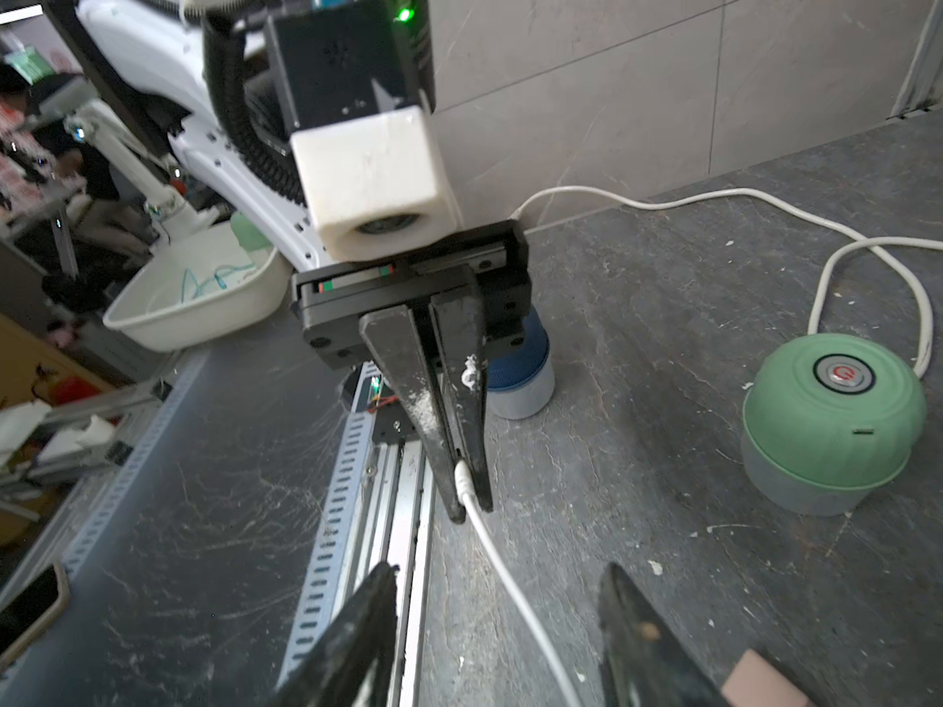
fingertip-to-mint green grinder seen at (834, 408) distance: 23.4 cm
